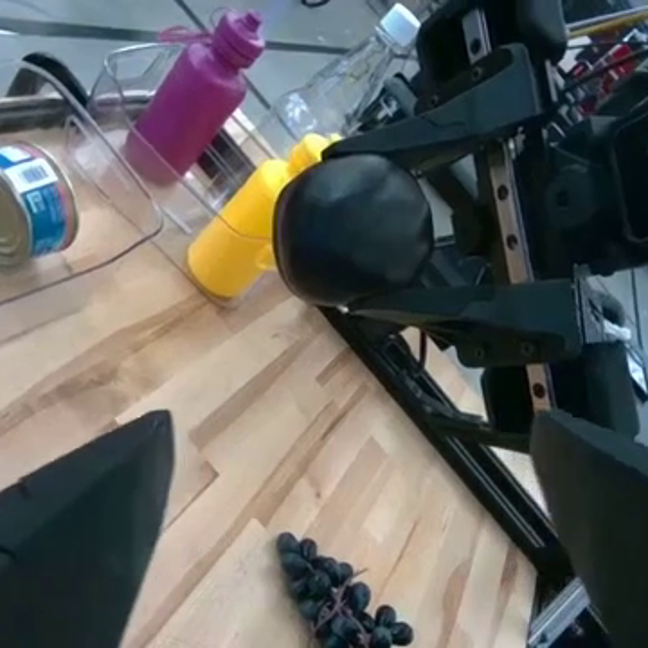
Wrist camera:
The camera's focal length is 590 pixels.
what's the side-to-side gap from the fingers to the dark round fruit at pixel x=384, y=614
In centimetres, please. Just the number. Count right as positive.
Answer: 5
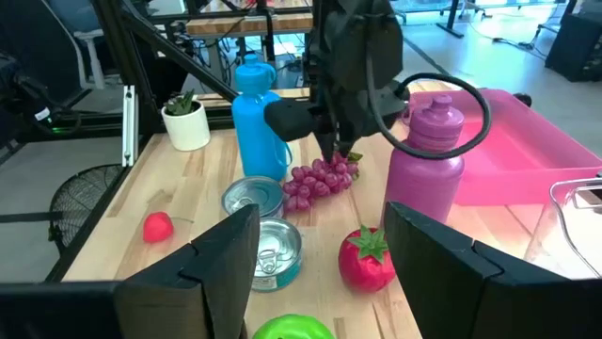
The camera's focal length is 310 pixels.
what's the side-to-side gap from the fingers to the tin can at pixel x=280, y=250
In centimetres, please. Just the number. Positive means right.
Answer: -3
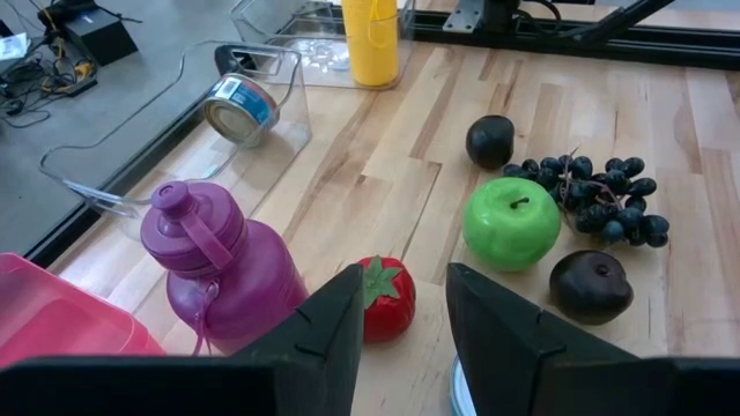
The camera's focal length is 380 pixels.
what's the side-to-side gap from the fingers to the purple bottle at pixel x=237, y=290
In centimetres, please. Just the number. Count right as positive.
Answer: -8
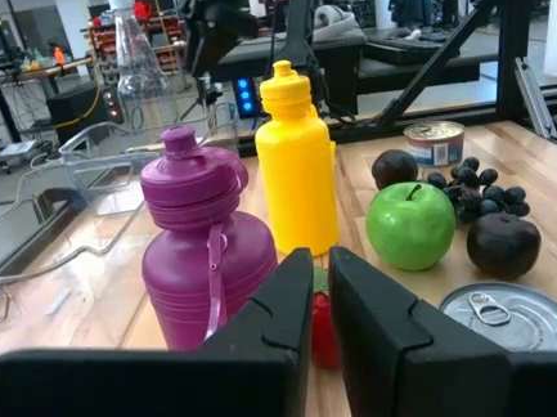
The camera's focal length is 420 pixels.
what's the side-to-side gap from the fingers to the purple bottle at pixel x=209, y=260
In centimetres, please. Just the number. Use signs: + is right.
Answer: -5
